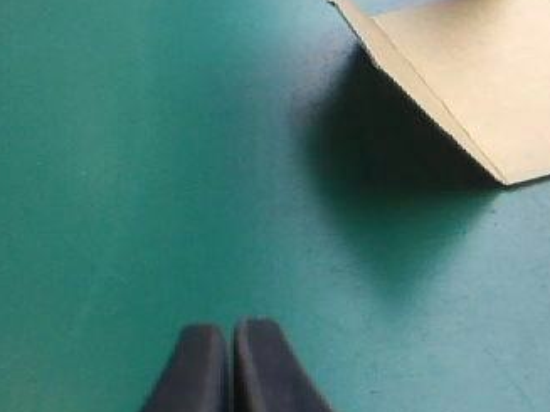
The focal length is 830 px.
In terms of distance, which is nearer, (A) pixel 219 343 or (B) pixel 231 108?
(A) pixel 219 343

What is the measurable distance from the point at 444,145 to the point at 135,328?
0.181 meters

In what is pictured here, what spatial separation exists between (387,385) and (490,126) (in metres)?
0.169

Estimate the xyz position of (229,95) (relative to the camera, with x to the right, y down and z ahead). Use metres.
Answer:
(-0.026, -0.064, 0.474)

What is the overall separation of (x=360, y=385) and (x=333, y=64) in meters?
0.226

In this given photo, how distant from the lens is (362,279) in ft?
1.180

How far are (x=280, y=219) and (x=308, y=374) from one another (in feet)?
0.293

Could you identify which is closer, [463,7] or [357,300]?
[357,300]

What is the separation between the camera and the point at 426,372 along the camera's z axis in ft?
1.056

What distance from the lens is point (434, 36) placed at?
0.500m

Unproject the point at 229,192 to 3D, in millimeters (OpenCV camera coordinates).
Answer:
(-22, -7, 410)

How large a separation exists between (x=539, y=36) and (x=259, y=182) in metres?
0.197

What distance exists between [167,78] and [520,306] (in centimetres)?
25.1

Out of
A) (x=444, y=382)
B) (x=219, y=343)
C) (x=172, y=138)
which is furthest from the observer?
(x=172, y=138)

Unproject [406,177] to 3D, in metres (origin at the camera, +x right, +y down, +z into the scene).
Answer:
(0.063, -0.014, 0.406)

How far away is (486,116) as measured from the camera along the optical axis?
1.432 ft

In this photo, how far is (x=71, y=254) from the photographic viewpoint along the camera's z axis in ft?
1.267

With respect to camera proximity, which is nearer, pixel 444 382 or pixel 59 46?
pixel 444 382

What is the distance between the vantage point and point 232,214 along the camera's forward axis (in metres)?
0.398

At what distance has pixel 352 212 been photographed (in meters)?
0.391

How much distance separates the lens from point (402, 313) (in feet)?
1.127

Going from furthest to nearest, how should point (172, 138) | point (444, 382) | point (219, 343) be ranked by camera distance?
1. point (172, 138)
2. point (444, 382)
3. point (219, 343)

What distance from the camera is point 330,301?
351mm
